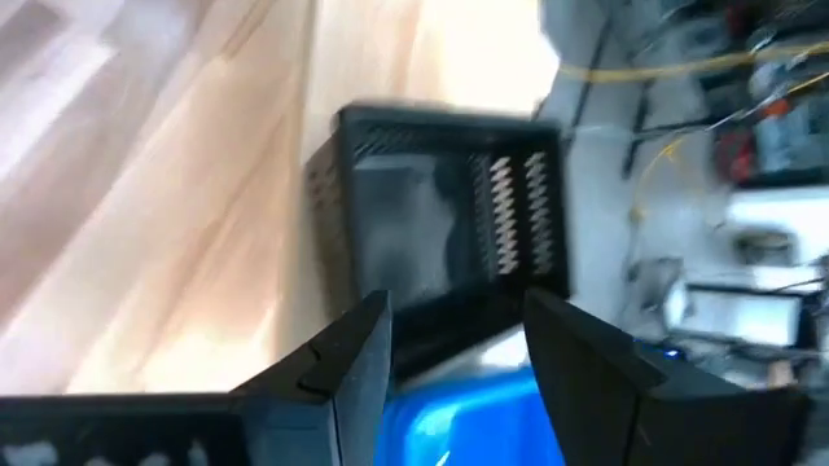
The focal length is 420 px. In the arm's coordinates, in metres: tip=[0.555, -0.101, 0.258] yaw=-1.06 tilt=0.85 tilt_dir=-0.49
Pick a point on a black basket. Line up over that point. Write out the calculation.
Black basket: at (435, 181)
Going straight down, the gripper lands at: (187, 275)
Offset right in the image ~ 0.106 m
Offset up in the image ~ 0.061 m
Image right, in the arm's axes = (cos(yaw), sin(yaw)) = (cos(-1.06), sin(-1.06)) = (0.489, -0.872)
Image up, in the arm's axes = (-sin(yaw), cos(yaw)) = (0.872, 0.489)
Move = offset right * image right + offset up * image up = 0.106 * (0.489, -0.872) + 0.061 * (0.872, 0.489) = (0.105, -0.063) m
New position = tip + move = (0.555, -0.101) + (0.105, -0.063) = (0.660, -0.164) m
Distance to move = sqrt(0.105**2 + (-0.063)**2) = 0.122 m
Lined up to begin with (within 0.02 m)? 0.122 >= 0.02, so no
